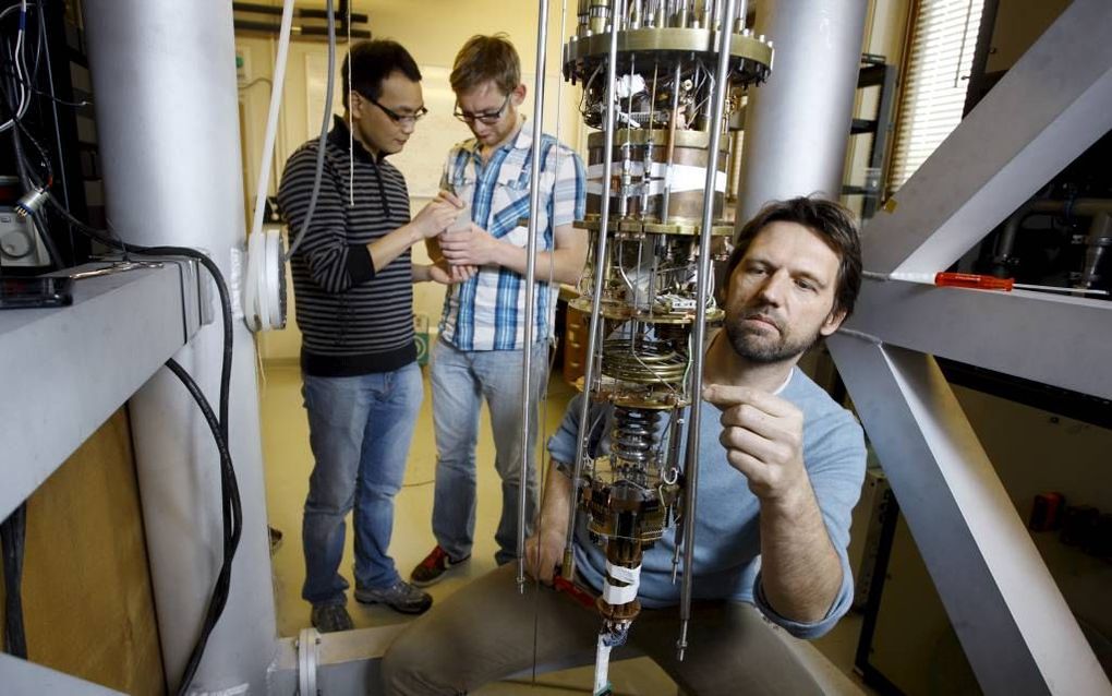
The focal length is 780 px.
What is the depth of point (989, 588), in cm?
116.9
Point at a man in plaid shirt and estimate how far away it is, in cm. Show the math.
Location: (496, 298)
Edge pixels: (469, 555), (509, 44)
Apparent size = sqrt((509 - 469)^2 + (555 - 44)^2) = 513 px
Real size ≈ 150.0 cm
Depth = focal length * real size / apparent size = 780 * 150.0 / 513 = 228.1 cm
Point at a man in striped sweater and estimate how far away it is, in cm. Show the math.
Location: (358, 331)
Edge pixels: (345, 630), (367, 42)
Apparent size = sqrt((367 - 345)^2 + (630 - 42)^2) = 588 px
Real size ≈ 156.4 cm
Depth = focal length * real size / apparent size = 780 * 156.4 / 588 = 207.5 cm
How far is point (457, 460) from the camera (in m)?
2.405
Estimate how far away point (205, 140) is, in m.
1.115
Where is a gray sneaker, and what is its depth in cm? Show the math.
Location: (396, 597)
Edge pixels: (354, 592), (432, 601)
Apparent size = sqrt((432 - 354)^2 + (601 - 592)^2) = 79 px
Real size ≈ 23.2 cm
Depth = focal length * real size / apparent size = 780 * 23.2 / 79 = 229.1 cm
